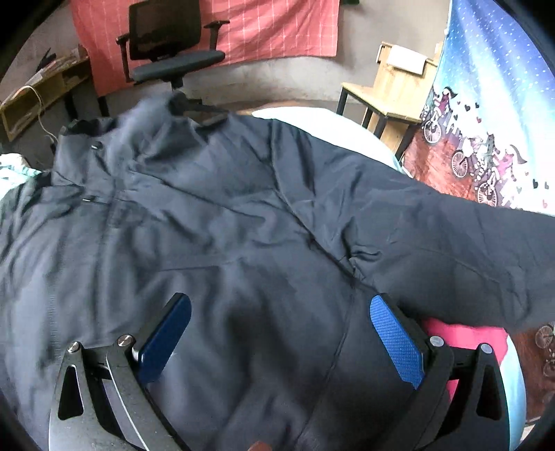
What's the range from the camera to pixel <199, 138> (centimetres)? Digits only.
20.7
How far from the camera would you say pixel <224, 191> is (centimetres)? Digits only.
20.3
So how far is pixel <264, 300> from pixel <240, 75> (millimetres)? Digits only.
1614
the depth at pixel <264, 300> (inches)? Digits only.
5.7
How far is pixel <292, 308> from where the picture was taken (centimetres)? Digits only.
14.3
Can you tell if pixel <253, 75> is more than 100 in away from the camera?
Nope.
